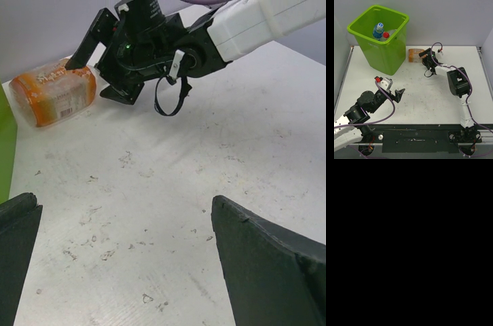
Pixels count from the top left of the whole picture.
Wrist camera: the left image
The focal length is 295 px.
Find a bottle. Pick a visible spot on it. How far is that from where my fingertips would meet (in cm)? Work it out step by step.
Where the fingertips would meet: pixel (123, 200), depth ≈ 14.9 cm
Bottle: pixel (52, 91), depth ≈ 53.4 cm
Ahead = object depth - fingertip depth = 53.4 - 14.9 = 38.5 cm
Right of the fingertips ≈ -14.2 cm
Down from the fingertips ≈ -15.3 cm
Total distance = √(ahead² + right² + down²) = √(38.5² + (-14.2)² + (-15.3)²) = 43.8 cm
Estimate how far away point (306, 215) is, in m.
0.436
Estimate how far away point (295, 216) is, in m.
0.436
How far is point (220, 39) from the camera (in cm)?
34.4
